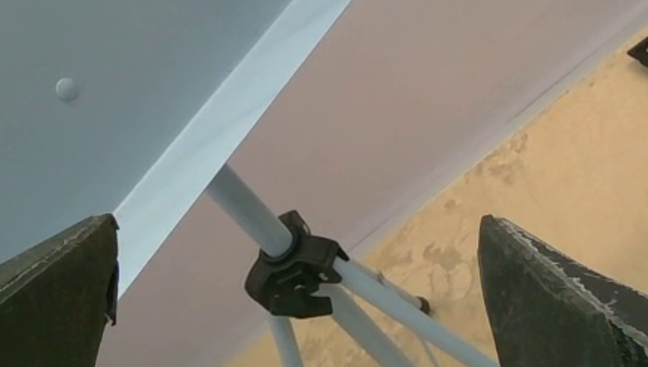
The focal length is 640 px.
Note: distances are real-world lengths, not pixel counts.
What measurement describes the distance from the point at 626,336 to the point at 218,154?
0.633ft

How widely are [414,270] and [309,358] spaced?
5.92 inches

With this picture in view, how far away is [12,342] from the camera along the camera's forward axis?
10.0 cm

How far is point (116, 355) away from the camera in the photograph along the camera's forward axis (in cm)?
76.2

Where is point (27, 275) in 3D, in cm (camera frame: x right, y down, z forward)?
(-4.8, 1.5, 10.6)

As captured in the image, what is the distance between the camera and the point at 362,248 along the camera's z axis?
2.562 feet

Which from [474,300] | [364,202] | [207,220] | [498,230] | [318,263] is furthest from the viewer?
[364,202]

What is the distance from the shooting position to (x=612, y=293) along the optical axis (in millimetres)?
97

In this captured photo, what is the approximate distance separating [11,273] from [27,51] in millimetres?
145

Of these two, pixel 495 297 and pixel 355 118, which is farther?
pixel 355 118

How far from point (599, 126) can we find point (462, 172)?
0.534 ft

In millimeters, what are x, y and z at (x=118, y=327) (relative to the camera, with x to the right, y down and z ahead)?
(-232, 161, 741)

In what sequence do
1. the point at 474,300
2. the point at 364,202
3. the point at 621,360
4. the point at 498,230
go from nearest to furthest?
the point at 621,360 < the point at 498,230 < the point at 474,300 < the point at 364,202

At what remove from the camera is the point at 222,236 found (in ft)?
2.393

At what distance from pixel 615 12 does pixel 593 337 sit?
2.614 ft

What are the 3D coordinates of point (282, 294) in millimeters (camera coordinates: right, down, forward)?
(-24, 62, 372)

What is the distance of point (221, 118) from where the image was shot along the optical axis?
269mm

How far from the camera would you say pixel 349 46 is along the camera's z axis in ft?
2.199

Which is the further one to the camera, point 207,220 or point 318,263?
point 207,220

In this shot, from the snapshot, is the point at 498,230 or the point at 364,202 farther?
the point at 364,202

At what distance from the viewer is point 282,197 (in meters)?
0.733

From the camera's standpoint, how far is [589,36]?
77.7cm

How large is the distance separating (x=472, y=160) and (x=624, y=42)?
237 mm
